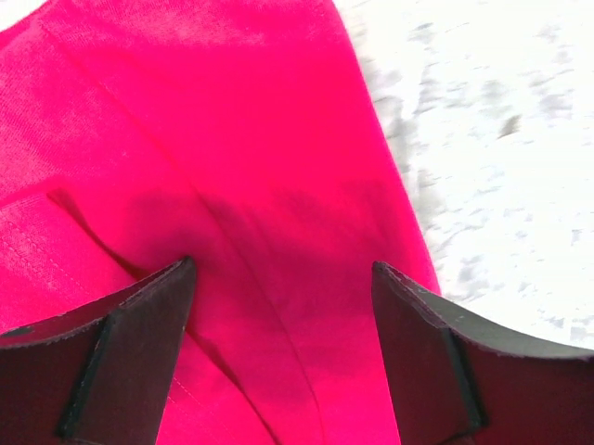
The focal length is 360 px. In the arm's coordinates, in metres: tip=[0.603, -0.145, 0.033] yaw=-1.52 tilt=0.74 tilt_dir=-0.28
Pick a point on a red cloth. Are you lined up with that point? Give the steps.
Red cloth: pixel (207, 130)
Going straight down, the gripper lands at: (276, 261)
Error right in the picture ≈ -0.027 m
Error up in the picture ≈ 0.054 m
Picture right, in the arm's axes = (cos(yaw), sin(yaw)) = (cos(-1.52), sin(-1.52)) = (0.051, -0.999)
Picture up, in the arm's axes = (-sin(yaw), cos(yaw)) = (0.999, 0.051)
Move = error right * picture right + error up * picture up = -0.027 * (0.051, -0.999) + 0.054 * (0.999, 0.051) = (0.053, 0.030) m
New position = tip + move = (0.603, -0.145) + (0.053, 0.030) = (0.656, -0.115) m
Distance to move = sqrt(0.053^2 + 0.030^2) = 0.061 m
Lined up (within 0.02 m)? 0.061 >= 0.02, so no
